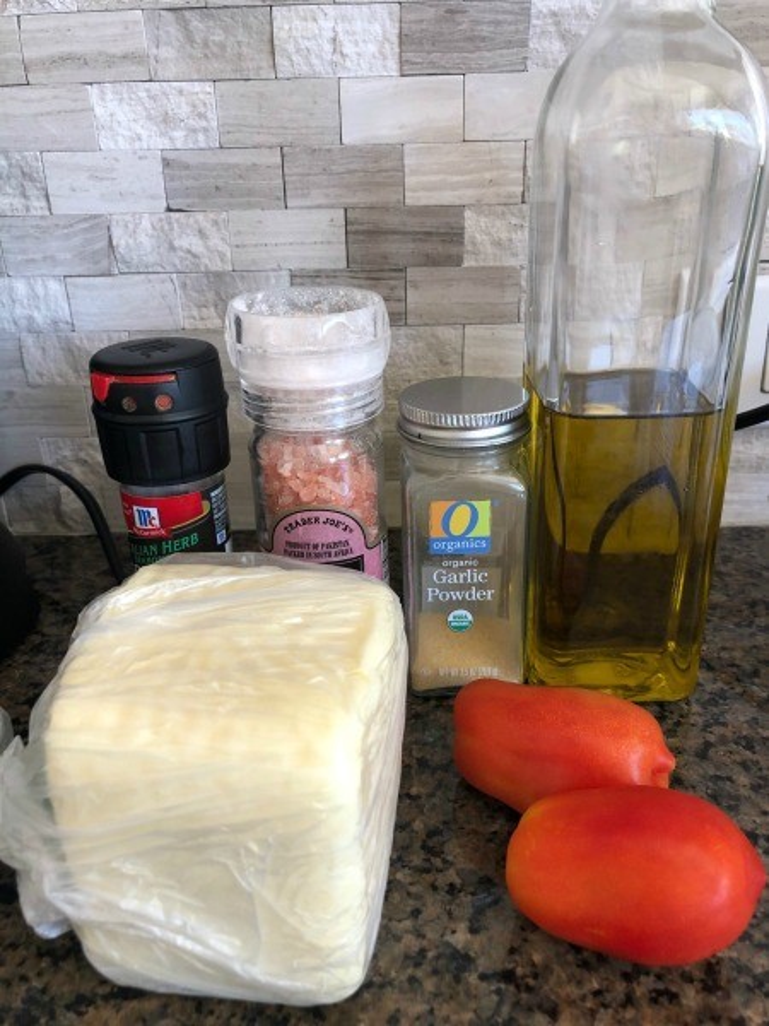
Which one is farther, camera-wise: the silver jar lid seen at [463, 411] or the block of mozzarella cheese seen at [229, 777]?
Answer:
The silver jar lid.
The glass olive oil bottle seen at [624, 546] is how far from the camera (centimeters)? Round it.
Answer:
48 centimeters.
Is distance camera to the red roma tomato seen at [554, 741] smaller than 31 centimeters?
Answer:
No.
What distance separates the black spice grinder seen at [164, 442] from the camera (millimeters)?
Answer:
479 millimeters.
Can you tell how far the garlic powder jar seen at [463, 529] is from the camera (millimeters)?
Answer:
472 millimeters.
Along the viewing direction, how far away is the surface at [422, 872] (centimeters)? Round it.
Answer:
42 centimeters.
